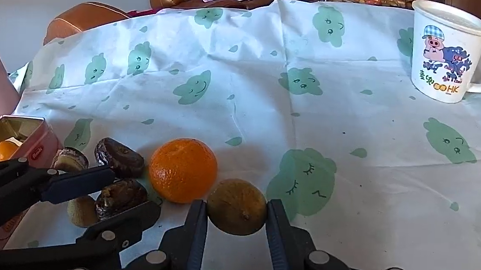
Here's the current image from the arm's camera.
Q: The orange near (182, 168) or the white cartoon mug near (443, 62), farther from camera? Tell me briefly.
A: The white cartoon mug sits farther back.
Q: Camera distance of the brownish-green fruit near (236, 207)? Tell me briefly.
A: Looks like 110mm.
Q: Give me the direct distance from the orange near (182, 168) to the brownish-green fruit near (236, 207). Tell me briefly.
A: I'd say 64mm.
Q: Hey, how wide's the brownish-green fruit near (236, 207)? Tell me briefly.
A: Maybe 26mm.
